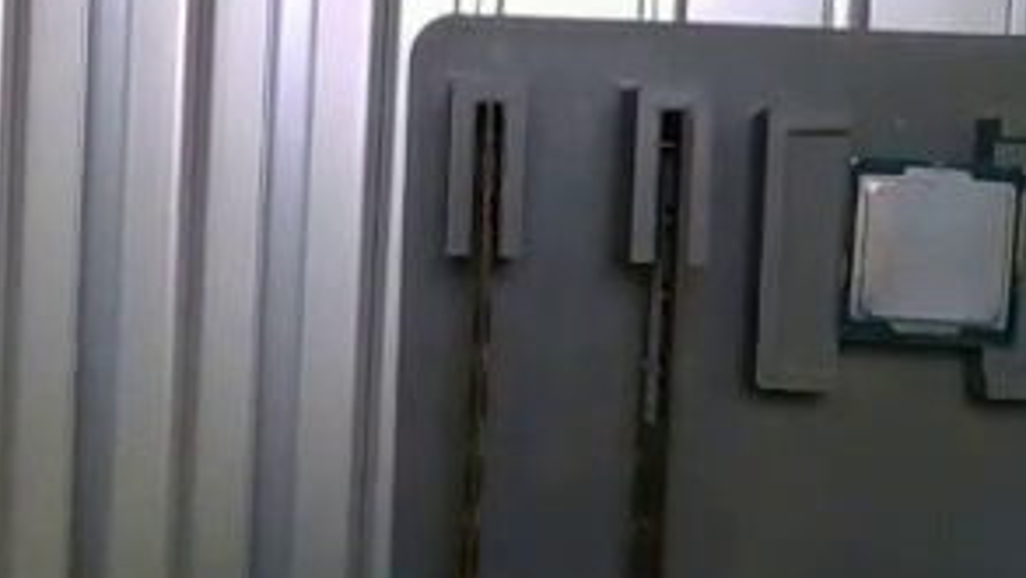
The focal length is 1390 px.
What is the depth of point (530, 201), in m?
0.290
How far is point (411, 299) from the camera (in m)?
0.294
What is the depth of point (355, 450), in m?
0.301
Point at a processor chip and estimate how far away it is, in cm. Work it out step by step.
Pixel: (933, 257)
Edges: (928, 345), (939, 167)
Apparent span = √((939 − 928)² + (345 − 167)²) = 178 px
True span ≈ 3.6 cm
Depth = focal length × true span / apparent span = 1390 × 3.6 / 178 = 28.1 cm
